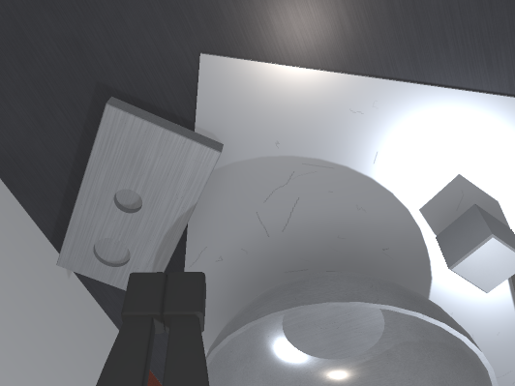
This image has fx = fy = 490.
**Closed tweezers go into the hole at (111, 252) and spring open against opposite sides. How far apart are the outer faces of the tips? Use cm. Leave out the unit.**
2.5

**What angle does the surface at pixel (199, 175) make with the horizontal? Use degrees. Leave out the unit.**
0

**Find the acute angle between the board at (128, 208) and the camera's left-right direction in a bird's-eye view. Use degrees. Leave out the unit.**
65

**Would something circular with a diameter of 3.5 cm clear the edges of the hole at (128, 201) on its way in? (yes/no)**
no

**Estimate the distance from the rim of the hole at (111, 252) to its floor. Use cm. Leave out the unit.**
0.3

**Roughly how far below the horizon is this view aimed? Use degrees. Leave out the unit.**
57

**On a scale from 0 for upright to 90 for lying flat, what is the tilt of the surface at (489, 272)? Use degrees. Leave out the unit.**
90

